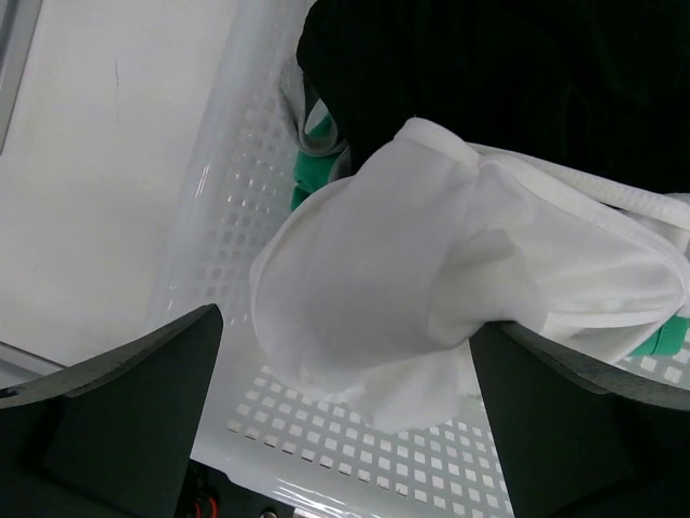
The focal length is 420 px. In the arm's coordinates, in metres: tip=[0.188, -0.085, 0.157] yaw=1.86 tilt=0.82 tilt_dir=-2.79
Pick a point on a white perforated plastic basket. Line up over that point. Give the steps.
White perforated plastic basket: pixel (303, 452)
Going straight down, the gripper lands at: (342, 314)
Gap right in the picture: about -0.026 m
Gap up in the picture: about -0.083 m
Picture right, in the arm's axes = (cos(yaw), sin(yaw)) = (cos(1.86), sin(1.86)) = (-0.285, 0.958)
Picture up, in the arm's axes = (-sin(yaw), cos(yaw)) = (-0.958, -0.285)
Move = gap right * picture right + gap up * picture up = -0.026 * (-0.285, 0.958) + (-0.083) * (-0.958, -0.285) = (0.087, -0.001) m
Goal = tip + move = (0.188, -0.085) + (0.087, -0.001) = (0.275, -0.086) m
Length of the move = sqrt(0.087^2 + (-0.001)^2) = 0.087 m
Lined up already (within 0.02 m)? 0.087 >= 0.02, so no
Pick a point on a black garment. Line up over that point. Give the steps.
Black garment: pixel (576, 83)
Going straight down, the gripper lands at: (342, 314)
Gap right in the picture: about 0.088 m
Gap up in the picture: about 0.086 m
Picture right, in the arm's axes = (cos(yaw), sin(yaw)) = (cos(1.86), sin(1.86)) = (-0.285, 0.958)
Picture up, in the arm's axes = (-sin(yaw), cos(yaw)) = (-0.958, -0.285)
Move = gap right * picture right + gap up * picture up = 0.088 * (-0.285, 0.958) + 0.086 * (-0.958, -0.285) = (-0.107, 0.060) m
Goal = tip + move = (0.188, -0.085) + (-0.107, 0.060) = (0.081, -0.025) m
Length of the move = sqrt((-0.107)^2 + 0.060^2) = 0.123 m
Lined up already (within 0.02 m)? 0.123 >= 0.02, so no
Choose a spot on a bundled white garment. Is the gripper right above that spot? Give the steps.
Bundled white garment: pixel (449, 237)
Going straight down, the gripper lands at: (342, 314)
Gap right in the picture: about 0.034 m
Gap up in the picture: about 0.026 m
Picture right, in the arm's axes = (cos(yaw), sin(yaw)) = (cos(1.86), sin(1.86)) = (-0.285, 0.958)
Picture up, in the arm's axes = (-sin(yaw), cos(yaw)) = (-0.958, -0.285)
Move = gap right * picture right + gap up * picture up = 0.034 * (-0.285, 0.958) + 0.026 * (-0.958, -0.285) = (-0.035, 0.025) m
Goal = tip + move = (0.188, -0.085) + (-0.035, 0.025) = (0.153, -0.060) m
Length of the move = sqrt((-0.035)^2 + 0.025^2) = 0.043 m
Lined up (within 0.02 m)? 0.043 >= 0.02, so no
